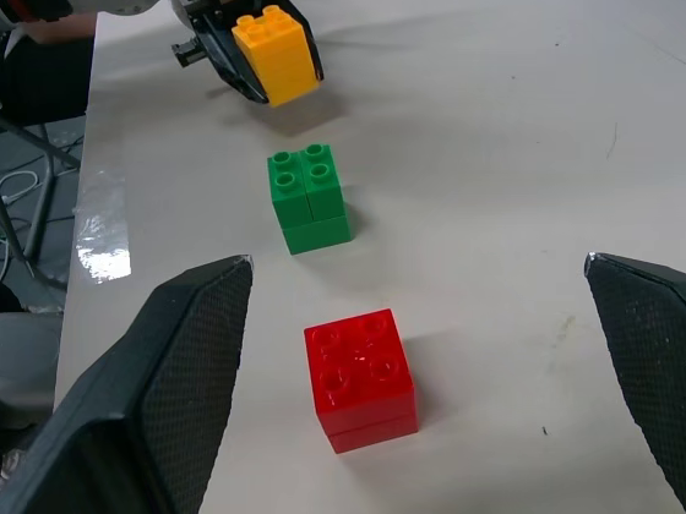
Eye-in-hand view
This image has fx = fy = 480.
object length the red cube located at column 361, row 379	1.7 inches
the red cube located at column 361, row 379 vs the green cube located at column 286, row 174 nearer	The red cube
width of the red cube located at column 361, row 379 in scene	1.2 inches
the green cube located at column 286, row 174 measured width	0.6 inches
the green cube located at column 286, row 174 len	1.4 inches
